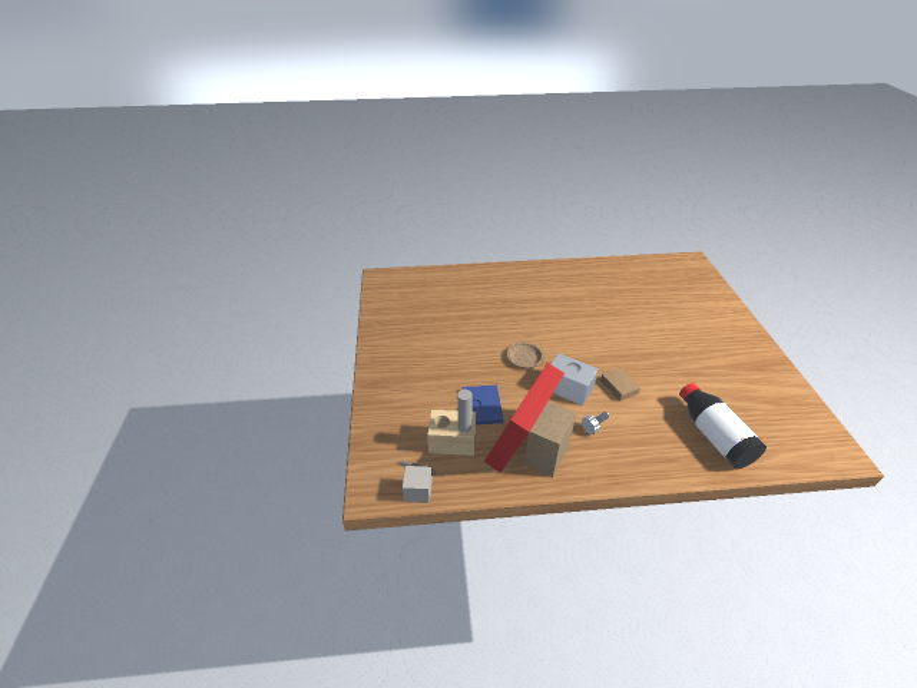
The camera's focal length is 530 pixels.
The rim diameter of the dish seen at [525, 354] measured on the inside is 56 millimeters.
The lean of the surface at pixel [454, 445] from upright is 0 degrees.
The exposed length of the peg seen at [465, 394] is 69 millimeters.
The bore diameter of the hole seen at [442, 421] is 24 millimeters.
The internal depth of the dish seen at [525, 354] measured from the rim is 8 millimeters.
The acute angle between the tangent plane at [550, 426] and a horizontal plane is 0 degrees.
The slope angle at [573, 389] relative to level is 89 degrees.
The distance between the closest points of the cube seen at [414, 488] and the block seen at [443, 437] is 48 millimeters.
